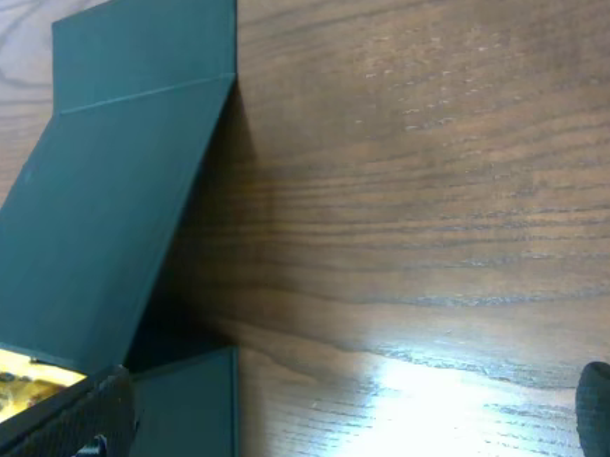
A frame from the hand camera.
quick check: the lid @ <55, 283> left or right of the tool tip
Answer in a sentence.
The side of the gripper that the lid @ <55, 283> is on is the left.
Ignoring left-right and up-down, how far ahead of the fingers along the gripper's pointing direction is the lid @ <55, 283>? Answer in a sentence.
Moving straight along its axis, the tool tip reaches the level of the lid @ <55, 283> after 154mm.
